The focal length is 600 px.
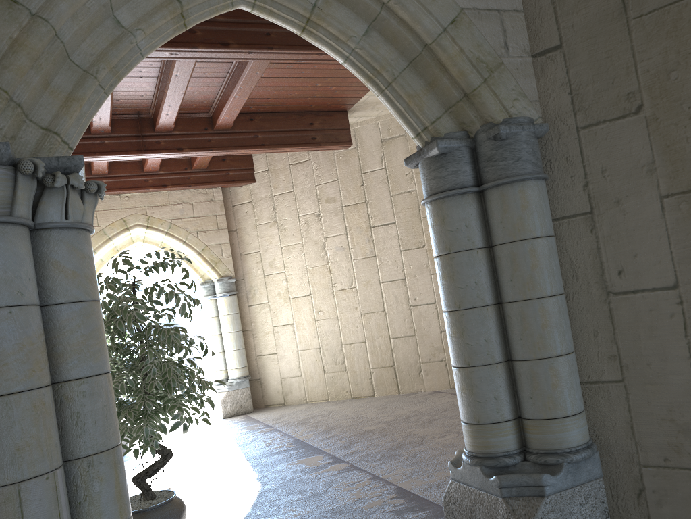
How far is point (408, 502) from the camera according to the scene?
3366 millimetres

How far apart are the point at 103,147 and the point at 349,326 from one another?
3.43 meters

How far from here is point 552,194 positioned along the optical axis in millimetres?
2480

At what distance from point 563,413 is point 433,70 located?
1416 millimetres

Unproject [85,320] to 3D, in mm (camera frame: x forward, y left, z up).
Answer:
(1842, 802, -102)

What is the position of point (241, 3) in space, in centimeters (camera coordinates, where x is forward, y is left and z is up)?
(221, 38, 105)

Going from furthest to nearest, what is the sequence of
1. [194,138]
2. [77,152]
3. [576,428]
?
[194,138]
[77,152]
[576,428]

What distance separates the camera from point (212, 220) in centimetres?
771

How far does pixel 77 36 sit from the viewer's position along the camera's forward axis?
1.85m

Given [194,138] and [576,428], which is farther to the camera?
[194,138]

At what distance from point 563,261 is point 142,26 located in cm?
182

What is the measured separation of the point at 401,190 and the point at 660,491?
5.22 meters

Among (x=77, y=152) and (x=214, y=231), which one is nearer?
(x=77, y=152)

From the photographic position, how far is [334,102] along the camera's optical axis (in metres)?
6.44

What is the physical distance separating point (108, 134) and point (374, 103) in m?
2.83

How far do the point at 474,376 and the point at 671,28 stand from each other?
4.83 ft

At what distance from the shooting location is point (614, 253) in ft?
7.70

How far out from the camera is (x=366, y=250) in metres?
7.30

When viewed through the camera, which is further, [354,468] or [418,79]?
[354,468]

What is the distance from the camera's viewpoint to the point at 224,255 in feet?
25.3

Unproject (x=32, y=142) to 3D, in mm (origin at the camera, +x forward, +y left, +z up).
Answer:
(1833, 961, 444)

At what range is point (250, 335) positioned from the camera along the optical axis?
7.94 meters

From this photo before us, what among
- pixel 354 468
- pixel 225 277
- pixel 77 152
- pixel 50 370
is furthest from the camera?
pixel 225 277
